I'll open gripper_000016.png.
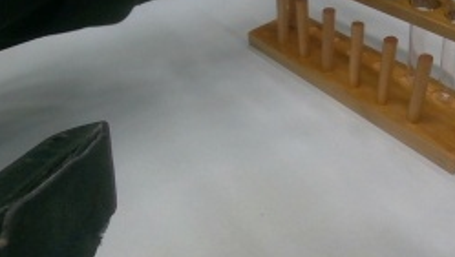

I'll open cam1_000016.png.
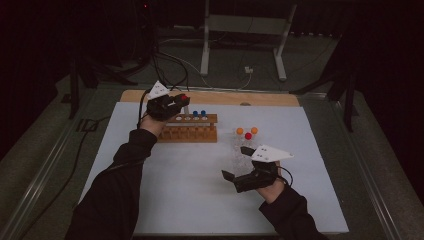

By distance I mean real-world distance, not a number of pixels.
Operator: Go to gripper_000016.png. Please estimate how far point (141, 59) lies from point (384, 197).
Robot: Roughly 28.2 centimeters.
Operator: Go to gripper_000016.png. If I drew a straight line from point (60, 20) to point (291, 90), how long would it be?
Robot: Roughly 19.2 centimeters.
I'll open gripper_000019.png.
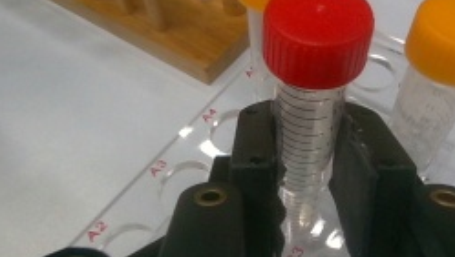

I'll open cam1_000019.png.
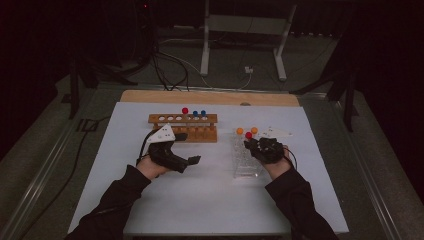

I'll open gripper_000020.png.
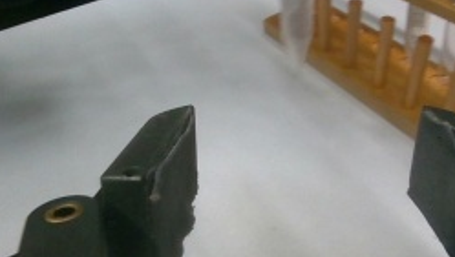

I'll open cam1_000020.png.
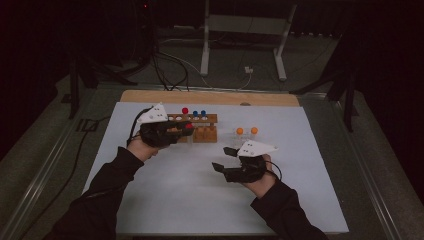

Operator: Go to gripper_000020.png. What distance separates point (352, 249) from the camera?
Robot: Roughly 22.4 centimeters.
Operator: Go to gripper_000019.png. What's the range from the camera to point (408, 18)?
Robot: Roughly 25.5 centimeters.
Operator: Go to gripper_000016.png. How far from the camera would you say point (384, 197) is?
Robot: Roughly 25.8 centimeters.
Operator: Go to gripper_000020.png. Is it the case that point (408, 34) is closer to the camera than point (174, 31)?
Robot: Yes.
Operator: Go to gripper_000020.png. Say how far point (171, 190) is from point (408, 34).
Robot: Roughly 26.8 centimeters.
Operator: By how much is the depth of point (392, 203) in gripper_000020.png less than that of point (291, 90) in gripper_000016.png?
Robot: 11.5 centimeters.
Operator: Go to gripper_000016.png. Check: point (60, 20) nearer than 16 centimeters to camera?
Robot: No.
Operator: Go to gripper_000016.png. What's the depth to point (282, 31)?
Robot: Roughly 37.1 centimeters.
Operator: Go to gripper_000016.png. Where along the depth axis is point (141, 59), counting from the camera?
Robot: Roughly 42.4 centimeters.
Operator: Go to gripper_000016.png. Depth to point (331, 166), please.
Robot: Roughly 28.4 centimeters.
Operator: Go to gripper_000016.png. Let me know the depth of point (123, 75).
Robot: Roughly 40.5 centimeters.
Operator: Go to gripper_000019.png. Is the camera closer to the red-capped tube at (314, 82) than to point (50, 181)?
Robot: Yes.
